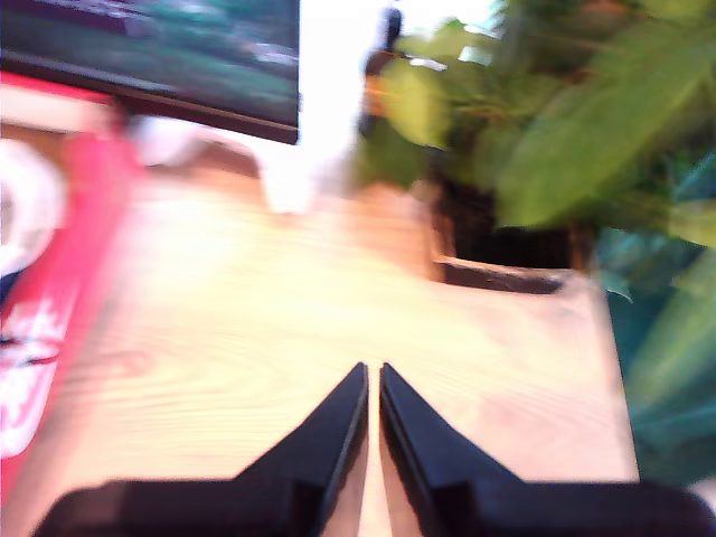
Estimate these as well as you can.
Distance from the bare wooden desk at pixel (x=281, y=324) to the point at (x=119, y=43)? approx. 8.9 in
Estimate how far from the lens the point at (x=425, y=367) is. approx. 16.0 in
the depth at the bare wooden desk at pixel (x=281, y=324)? approx. 16.2 in
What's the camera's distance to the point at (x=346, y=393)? approx. 4.4 in
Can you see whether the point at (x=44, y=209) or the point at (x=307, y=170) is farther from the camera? the point at (x=307, y=170)
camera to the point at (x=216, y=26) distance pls approx. 11.9 in
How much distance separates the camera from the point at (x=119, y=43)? approx. 12.7 in
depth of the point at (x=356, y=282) approx. 17.3 in
